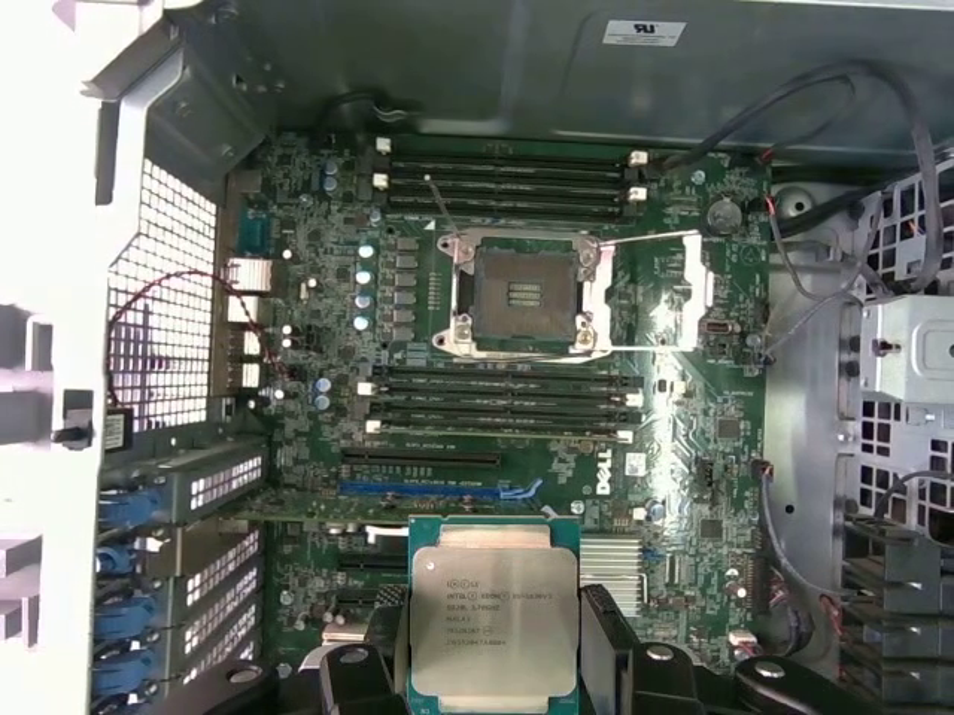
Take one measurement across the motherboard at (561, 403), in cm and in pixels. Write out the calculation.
Actual span ~ 29.6 cm
Opposite edges: (252, 400), (763, 405)
Span in pixels = sqrt((763 - 252)**2 + (405 - 400)**2) = 511 px
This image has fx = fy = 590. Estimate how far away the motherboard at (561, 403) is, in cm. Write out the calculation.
Distance from the camera = focal length * actual span / span in pixels = 590 * 29.6 / 511 = 34.2 cm
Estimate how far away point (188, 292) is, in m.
0.28
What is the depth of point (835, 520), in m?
0.36
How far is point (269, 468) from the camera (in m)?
0.34
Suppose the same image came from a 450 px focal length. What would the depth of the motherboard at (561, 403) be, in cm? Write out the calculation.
Distance from the camera = focal length * actual span / span in pixels = 450 * 29.6 / 511 = 26.1 cm
